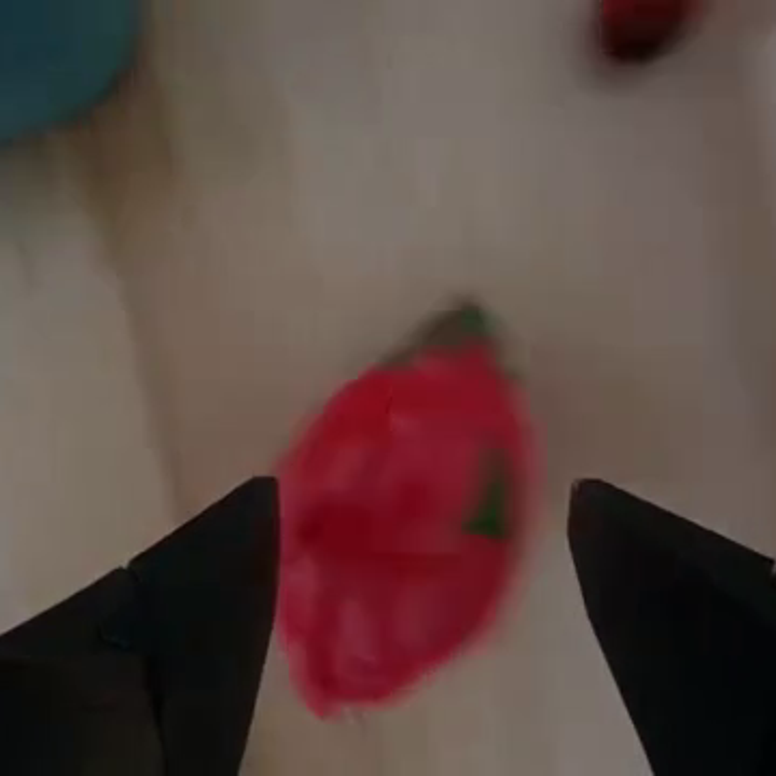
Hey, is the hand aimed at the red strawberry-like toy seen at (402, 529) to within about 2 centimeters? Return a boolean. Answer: True
